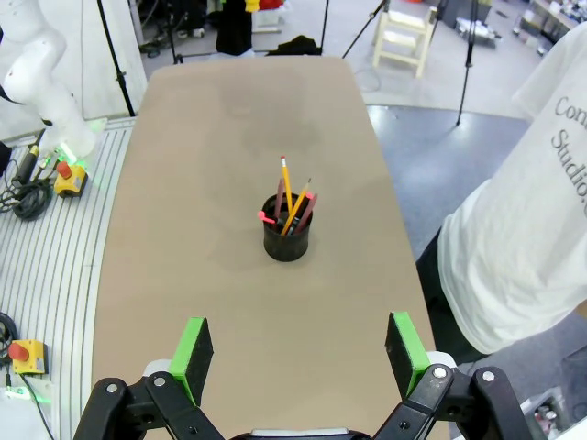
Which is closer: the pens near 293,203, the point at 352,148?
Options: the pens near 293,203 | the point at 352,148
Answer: the pens near 293,203
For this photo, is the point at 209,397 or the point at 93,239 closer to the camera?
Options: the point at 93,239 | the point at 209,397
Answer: the point at 209,397
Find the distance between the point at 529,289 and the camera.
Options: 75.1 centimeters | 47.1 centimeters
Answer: 47.1 centimeters
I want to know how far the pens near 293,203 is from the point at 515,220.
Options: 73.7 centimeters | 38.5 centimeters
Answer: 38.5 centimeters
